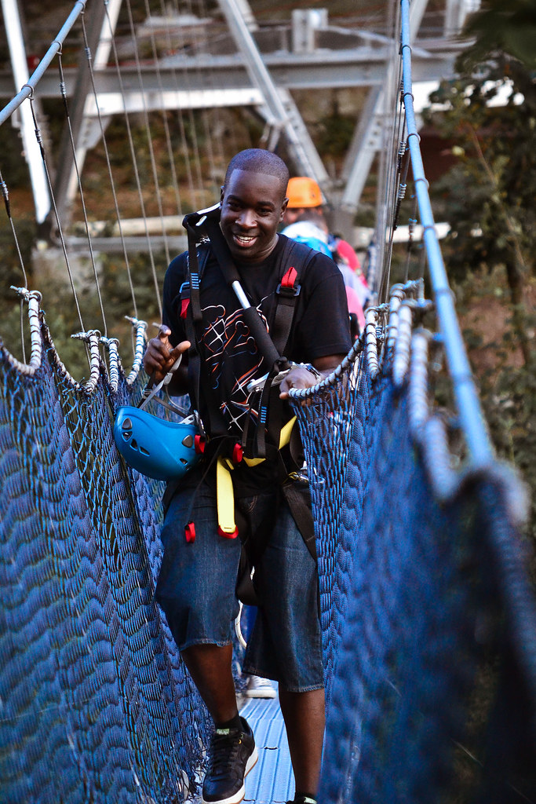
[request] what's the real distance the denim shorts seen at (x=215, y=588) to the safety harness seen at (x=262, y=391)
[reply] 0.49 m
[request] Estimate the camera's range to the denim shorts.
[reply] 3.79 m
[request] At what distance from the camera does the black t-shirt appear?
[reply] 3.89 m
[request] please estimate depth for the steel suspension cable seen at (x=108, y=162)
[reply] 5.11 m
[request] Report the depth value at the safety harness seen at (x=262, y=391).
[reply] 3.85 m
[request] At what distance from the camera does the surface at (x=341, y=438) appear?
[reply] 3.86 m
[request] Check whether the distance from the camera to the blue climbing helmet seen at (x=158, y=436) is below 2 m.
[reply] Nope
